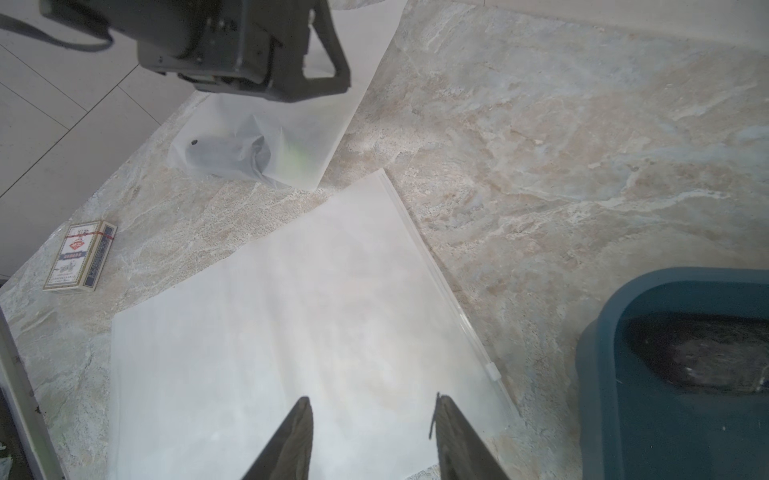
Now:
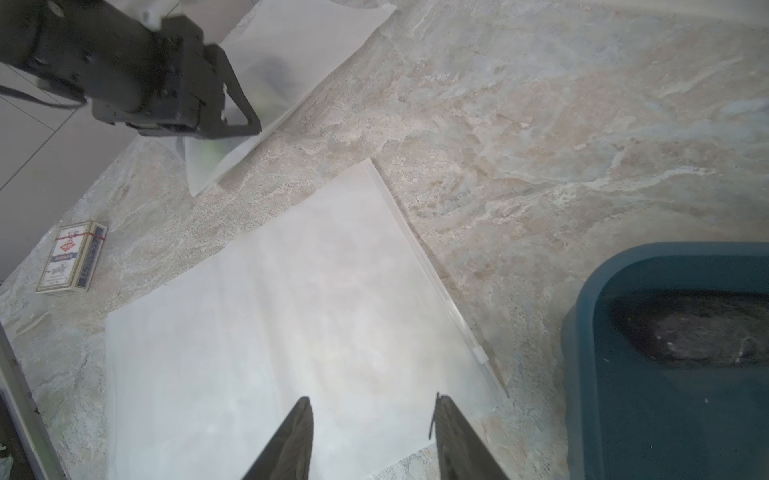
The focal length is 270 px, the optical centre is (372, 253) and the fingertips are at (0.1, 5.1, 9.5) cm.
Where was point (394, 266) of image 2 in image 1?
[406, 278]
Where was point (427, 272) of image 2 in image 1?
[440, 285]
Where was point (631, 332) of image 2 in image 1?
[649, 355]
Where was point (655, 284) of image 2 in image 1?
[675, 308]
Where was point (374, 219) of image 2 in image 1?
[386, 230]
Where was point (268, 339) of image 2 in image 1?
[276, 346]
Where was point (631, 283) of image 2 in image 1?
[652, 306]
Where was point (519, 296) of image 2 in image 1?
[532, 313]
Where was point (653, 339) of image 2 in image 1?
[672, 363]
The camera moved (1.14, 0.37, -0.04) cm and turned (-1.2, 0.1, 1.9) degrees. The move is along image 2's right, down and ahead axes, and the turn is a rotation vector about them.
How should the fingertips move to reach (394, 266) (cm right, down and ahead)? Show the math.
Same point in image 1: (406, 278)
Lens distortion: small
Corrected for the turn = (406, 278) rotated by (1.2, -0.1, -1.9) degrees = (406, 271)
Parallax in x = 406 - 394 = 12 px
Pixels from centre = 406 - 372 = 34 px
Depth = (focal length * move right - pixels from centre * move ahead) / parallax = (270 * 1.14 - 34 * (-0.04)) / 12 = (307.8 - (-1.36)) / 12 = 309.16 / 12 = 25.8 cm
Right of the camera = (x - centre x) * depth / focal length = (394 - 372) * 25.8 / 270 = 2.1 cm
Down from the camera = (y - centre y) * depth / focal length = (266 - 253) * 25.8 / 270 = 1.2 cm
From the fingertips = (right, down, depth) - fingertips = (2.1, 1.2, 25.8) - (0.1, 5.1, 9.5) = (2.0, -3.9, 16.3) cm
If I closed now, would that point be between the fingertips? no
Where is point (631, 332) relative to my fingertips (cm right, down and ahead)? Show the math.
Same point in image 1: (649, 355)
Lens distortion: small
Corrected for the turn = (649, 355) rotated by (1.2, -0.1, -1.9) degrees = (649, 339)
Parallax in x = 649 - 631 = 18 px
Pixels from centre = 649 - 372 = 277 px
Depth = (focal length * move right - pixels from centre * move ahead) / parallax = (270 * 1.14 - 277 * (-0.04)) / 18 = (307.8 - (-11.08)) / 18 = 318.88 / 18 = 17.7 cm
Right of the camera ~ 17.1 cm
Down from the camera ~ 4.8 cm
From the fingertips = (right, down, depth) - fingertips = (17.1, 4.8, 17.7) - (0.1, 5.1, 9.5) = (17.0, -0.3, 8.2) cm
If I closed now, would that point be between the fingertips? no
